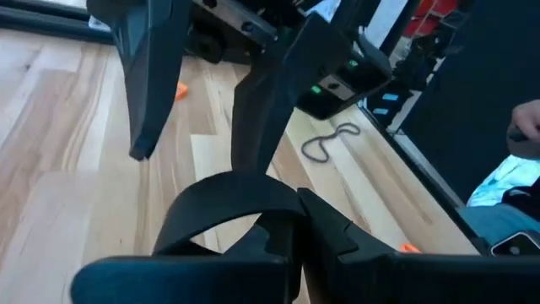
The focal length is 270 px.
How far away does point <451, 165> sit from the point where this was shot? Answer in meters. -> In camera coordinates, point <451, 165> has a depth of 1.970 meters.
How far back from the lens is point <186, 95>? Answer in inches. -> From where the picture was taken, point <186, 95> is about 14.8 inches away.
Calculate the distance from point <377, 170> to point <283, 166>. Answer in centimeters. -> From point <377, 170> to point <283, 166> it is 14.6 centimeters.
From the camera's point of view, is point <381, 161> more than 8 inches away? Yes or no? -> yes
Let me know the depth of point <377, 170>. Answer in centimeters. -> The z-distance from the camera to point <377, 170> is 38.4 centimeters.
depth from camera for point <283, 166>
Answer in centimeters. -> Point <283, 166> has a depth from the camera of 33.1 centimeters.
